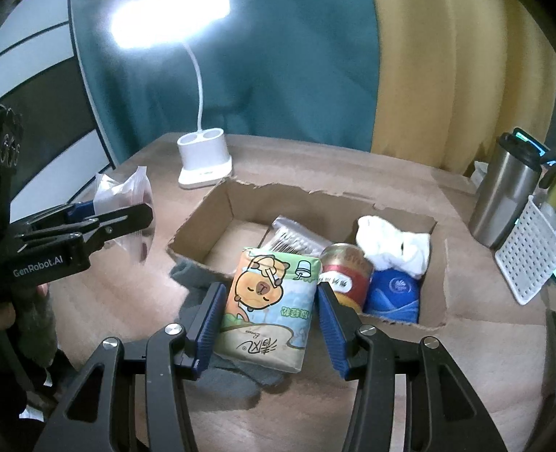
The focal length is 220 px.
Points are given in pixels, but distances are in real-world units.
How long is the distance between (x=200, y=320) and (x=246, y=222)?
224 millimetres

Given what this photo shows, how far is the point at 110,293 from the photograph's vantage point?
23.2 centimetres

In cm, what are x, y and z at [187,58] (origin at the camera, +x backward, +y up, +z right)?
(-39.7, 40.3, -21.0)

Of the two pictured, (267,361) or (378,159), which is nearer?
(267,361)

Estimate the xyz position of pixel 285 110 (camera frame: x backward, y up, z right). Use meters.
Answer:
(-0.446, 0.253, 0.018)

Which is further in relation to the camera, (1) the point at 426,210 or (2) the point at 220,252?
(1) the point at 426,210

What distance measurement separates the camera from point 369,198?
0.336 metres

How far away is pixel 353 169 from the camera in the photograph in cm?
39.8

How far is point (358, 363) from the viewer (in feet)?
0.208

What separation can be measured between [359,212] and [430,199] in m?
0.203

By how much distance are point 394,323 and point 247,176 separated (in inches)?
13.24

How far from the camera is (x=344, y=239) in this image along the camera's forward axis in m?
0.261

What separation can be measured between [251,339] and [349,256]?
0.122m

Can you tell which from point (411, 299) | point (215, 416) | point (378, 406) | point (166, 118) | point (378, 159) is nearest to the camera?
point (378, 406)

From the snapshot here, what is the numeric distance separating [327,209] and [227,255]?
129 mm

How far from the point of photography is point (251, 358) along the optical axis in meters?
0.093

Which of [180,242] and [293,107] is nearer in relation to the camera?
[180,242]

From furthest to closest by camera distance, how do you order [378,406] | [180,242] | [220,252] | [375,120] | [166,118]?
[166,118] > [375,120] > [220,252] > [180,242] > [378,406]

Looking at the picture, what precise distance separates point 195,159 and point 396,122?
1.297 ft

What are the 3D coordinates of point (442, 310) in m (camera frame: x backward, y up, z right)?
(-0.135, -0.066, 0.131)

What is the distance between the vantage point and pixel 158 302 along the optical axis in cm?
22.7

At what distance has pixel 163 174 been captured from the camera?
43.0 centimetres

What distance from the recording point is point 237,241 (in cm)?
28.0
